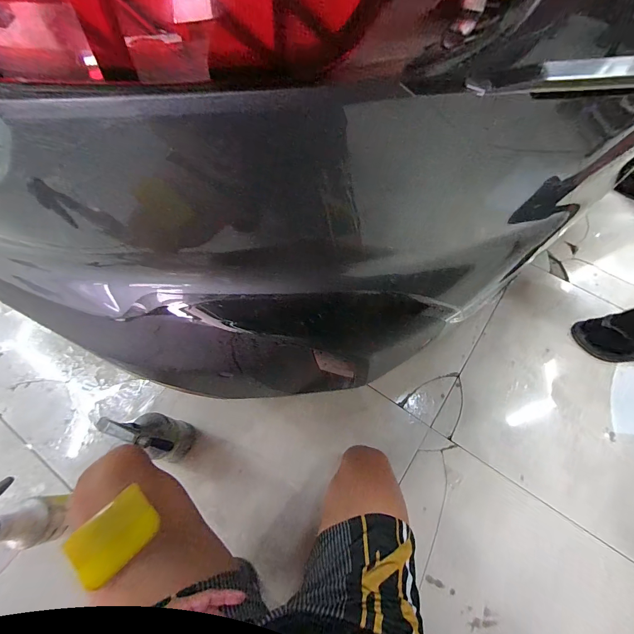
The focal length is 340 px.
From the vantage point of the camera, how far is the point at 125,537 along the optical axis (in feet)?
1.422

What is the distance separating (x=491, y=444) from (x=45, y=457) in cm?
109.9

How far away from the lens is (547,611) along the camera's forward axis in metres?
0.669

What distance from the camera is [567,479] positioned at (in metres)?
0.791

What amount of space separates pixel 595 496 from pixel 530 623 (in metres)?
0.311

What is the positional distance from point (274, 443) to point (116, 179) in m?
0.650

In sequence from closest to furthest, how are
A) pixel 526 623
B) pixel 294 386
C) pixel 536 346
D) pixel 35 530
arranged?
pixel 294 386
pixel 35 530
pixel 526 623
pixel 536 346

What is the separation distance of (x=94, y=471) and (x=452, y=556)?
722 millimetres

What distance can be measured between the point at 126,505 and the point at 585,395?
104.5 cm

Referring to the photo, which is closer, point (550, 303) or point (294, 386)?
point (294, 386)

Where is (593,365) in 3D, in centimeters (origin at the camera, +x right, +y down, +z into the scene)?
(74.0, 12.9, 90.4)

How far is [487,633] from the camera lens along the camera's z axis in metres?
0.668

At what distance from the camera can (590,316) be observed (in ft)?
3.128

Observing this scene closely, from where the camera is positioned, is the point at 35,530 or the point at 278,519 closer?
the point at 35,530

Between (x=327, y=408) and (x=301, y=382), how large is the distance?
0.404 m

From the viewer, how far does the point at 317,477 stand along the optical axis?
79.4cm

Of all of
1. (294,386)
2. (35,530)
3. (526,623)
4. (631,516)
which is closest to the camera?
(294,386)

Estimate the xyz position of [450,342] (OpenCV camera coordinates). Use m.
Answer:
(0.366, 0.069, 0.925)

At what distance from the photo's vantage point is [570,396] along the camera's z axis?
2.884 ft

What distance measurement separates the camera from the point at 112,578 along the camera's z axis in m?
0.415

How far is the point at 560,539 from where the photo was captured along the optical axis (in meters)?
0.711

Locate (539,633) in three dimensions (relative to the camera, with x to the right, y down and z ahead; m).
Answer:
(0.434, 0.618, 0.659)

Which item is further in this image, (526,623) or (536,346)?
(536,346)
